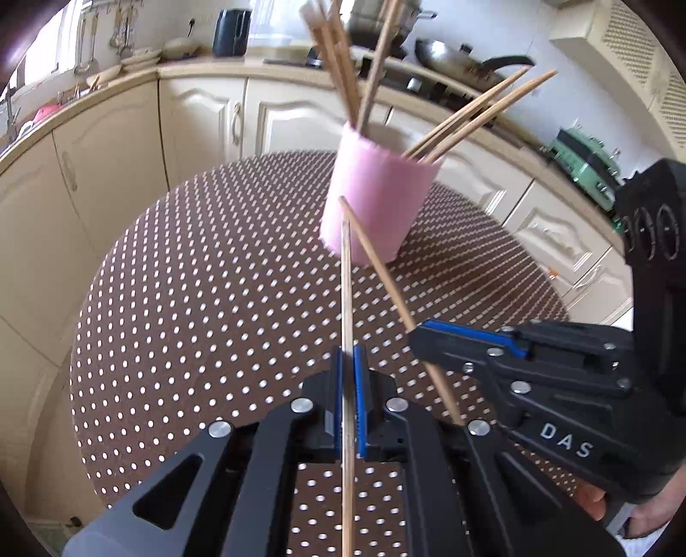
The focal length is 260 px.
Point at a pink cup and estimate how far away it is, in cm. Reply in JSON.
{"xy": [384, 186], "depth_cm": 18.7}
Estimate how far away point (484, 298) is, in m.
0.257
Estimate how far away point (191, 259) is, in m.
0.199
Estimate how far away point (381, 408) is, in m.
0.084
